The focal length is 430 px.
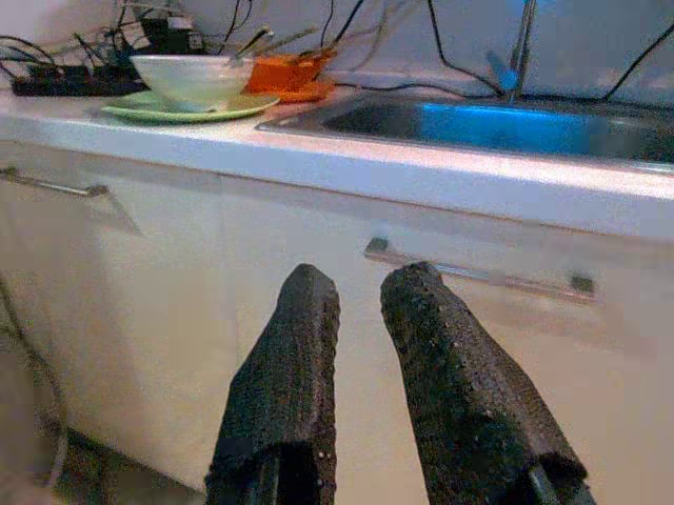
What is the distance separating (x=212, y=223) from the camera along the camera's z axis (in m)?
0.48

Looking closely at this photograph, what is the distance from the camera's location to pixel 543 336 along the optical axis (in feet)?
1.21

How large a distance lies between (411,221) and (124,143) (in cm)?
33.0

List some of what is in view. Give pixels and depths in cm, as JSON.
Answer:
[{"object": "door handle", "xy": [479, 277], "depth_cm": 34.9}]

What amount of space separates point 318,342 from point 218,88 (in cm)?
51.6

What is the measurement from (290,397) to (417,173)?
0.988 feet

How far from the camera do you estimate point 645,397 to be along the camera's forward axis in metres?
0.35

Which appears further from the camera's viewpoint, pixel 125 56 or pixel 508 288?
pixel 125 56

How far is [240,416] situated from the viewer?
6.3 centimetres

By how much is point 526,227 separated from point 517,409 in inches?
11.51

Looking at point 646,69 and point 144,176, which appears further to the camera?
point 646,69

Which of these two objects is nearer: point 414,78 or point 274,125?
point 274,125

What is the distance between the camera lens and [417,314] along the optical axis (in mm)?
83

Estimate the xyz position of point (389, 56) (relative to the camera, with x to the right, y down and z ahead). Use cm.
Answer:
(10.6, -37.0, 82.2)

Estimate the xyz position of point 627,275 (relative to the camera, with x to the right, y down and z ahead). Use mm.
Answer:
(219, 22, 314)

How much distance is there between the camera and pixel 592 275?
325 millimetres

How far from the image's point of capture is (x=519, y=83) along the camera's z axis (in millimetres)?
716

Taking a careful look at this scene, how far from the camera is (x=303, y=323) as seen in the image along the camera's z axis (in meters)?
0.08
